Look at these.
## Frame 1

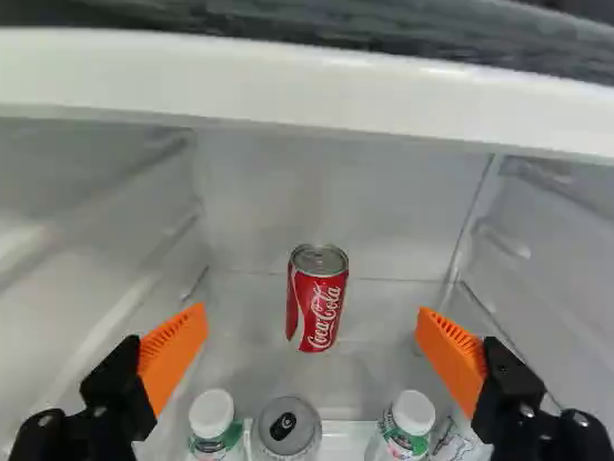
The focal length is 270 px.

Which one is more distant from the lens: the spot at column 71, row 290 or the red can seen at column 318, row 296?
red can seen at column 318, row 296

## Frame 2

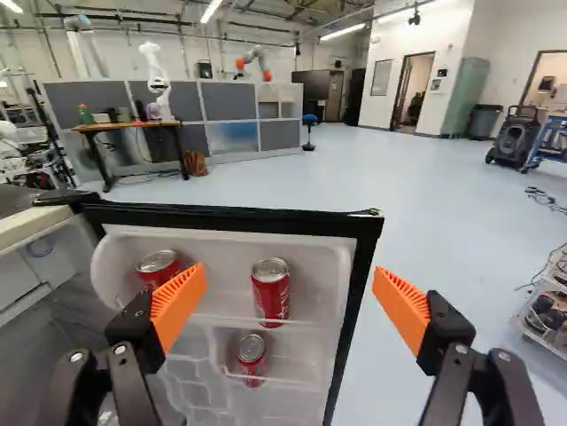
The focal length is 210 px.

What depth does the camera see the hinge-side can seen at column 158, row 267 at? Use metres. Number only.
0.31

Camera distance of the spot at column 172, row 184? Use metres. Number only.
2.79

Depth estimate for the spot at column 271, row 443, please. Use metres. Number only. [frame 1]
0.21

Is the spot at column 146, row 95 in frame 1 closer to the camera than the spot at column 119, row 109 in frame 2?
Yes.

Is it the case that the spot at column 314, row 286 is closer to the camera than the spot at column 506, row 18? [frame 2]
Yes.

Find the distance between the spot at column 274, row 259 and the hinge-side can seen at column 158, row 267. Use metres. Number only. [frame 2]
0.17

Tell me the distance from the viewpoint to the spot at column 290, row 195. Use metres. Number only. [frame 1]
0.35

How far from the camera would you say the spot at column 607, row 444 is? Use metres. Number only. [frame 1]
0.08

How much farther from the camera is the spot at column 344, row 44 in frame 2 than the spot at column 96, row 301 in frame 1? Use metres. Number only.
7.98

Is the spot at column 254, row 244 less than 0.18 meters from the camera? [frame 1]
No.

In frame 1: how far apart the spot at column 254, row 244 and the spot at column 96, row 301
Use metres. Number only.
0.22

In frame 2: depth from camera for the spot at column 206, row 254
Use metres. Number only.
0.35

